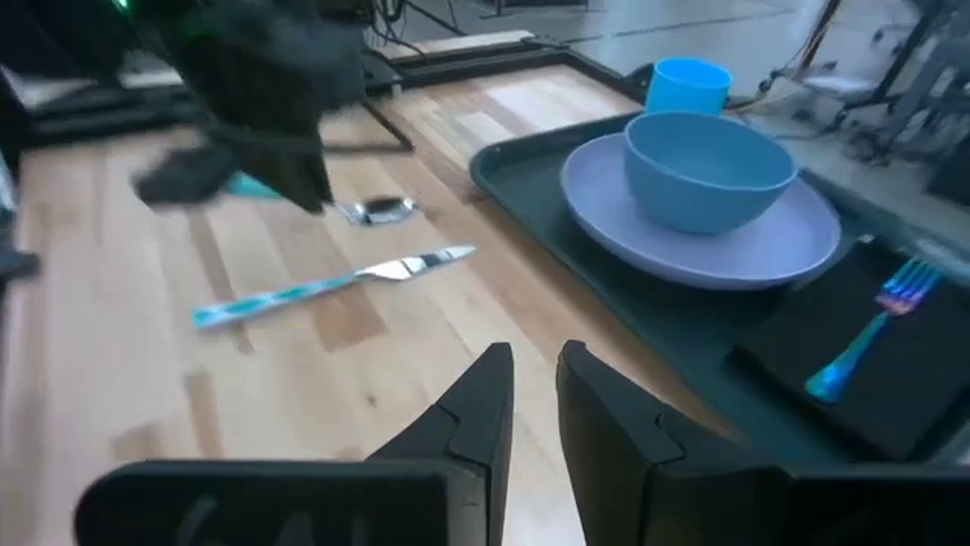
- the lavender plate at x=752, y=258 approach depth from the jaw tips: 31.3 cm
- lateral gap from the fingertips to the tray at x=688, y=320: 14.8 cm to the right
- the tray at x=688, y=320 distance from lens: 38.8 cm
- the teal handle at x=217, y=316 lateral offset from jaws: 20.4 cm to the left
- the teal-striped utensil at x=399, y=270 L/R of the gripper: left
- fingers to the teal handle at x=217, y=316 forward along the approach axis: 22.2 cm
- left or right from the gripper to the lavender plate at x=752, y=258: right
